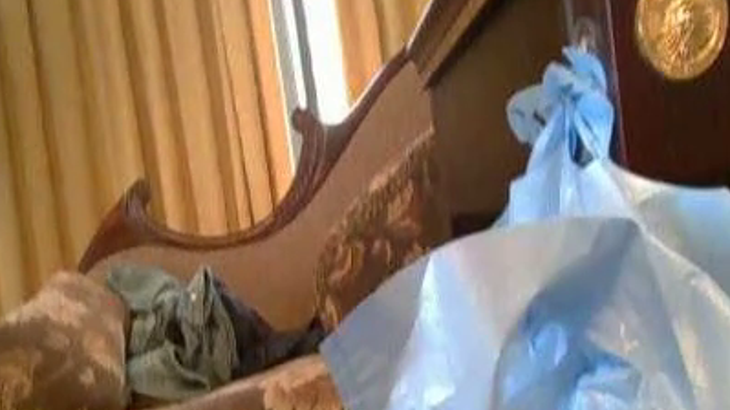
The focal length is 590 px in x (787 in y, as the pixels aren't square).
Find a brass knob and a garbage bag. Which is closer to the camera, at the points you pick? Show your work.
Brass knob: at (681, 17), depth ≈ 28.9 cm
Garbage bag: at (677, 388), depth ≈ 24.9 cm
Comparison: 24.9 < 28.9
Closer to the camera: garbage bag
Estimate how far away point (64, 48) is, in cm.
248.8
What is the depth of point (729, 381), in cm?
24.0
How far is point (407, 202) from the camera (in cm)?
166.5
